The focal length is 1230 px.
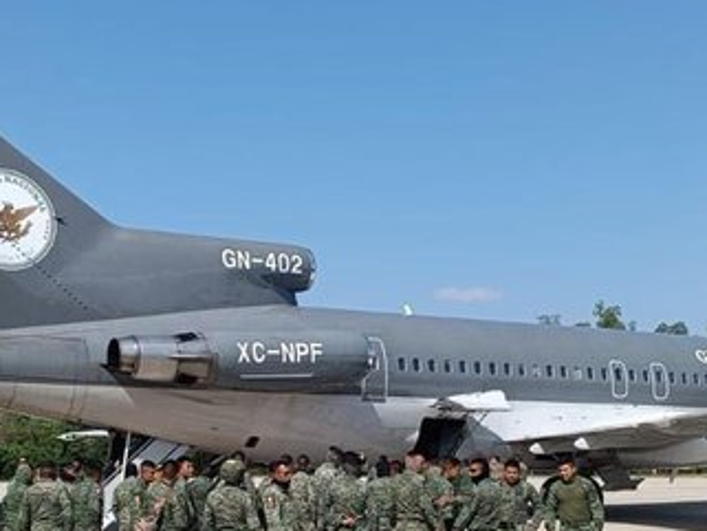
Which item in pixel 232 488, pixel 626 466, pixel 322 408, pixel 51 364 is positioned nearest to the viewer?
pixel 232 488

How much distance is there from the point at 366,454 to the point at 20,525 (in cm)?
958

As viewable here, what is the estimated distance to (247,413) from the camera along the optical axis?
1840 centimetres

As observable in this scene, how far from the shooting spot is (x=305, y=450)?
19767mm

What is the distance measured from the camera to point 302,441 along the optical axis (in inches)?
768

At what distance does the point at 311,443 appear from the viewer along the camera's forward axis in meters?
19.7

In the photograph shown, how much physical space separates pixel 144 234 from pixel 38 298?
6.89 feet

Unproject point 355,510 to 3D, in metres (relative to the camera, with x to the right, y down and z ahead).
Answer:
(0.02, 2.25, 11.37)

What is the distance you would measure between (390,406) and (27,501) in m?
9.64

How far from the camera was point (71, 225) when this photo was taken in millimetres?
17265

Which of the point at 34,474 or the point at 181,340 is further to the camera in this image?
the point at 181,340

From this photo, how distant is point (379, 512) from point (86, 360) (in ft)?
20.9

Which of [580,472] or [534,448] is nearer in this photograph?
[580,472]

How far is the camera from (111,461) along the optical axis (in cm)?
1934

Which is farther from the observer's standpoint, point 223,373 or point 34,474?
point 223,373

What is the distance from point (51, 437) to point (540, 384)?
143 feet

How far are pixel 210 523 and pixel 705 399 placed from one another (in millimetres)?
17561

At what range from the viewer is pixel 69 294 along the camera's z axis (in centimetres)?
1698

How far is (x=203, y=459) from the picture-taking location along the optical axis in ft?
67.1

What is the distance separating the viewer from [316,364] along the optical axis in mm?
18716

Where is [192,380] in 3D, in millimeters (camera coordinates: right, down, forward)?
(-2270, 1618, 17259)

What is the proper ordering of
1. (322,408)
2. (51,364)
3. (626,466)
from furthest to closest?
(626,466)
(322,408)
(51,364)

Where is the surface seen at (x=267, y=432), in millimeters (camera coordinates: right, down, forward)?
(-1327, 2580, 18919)
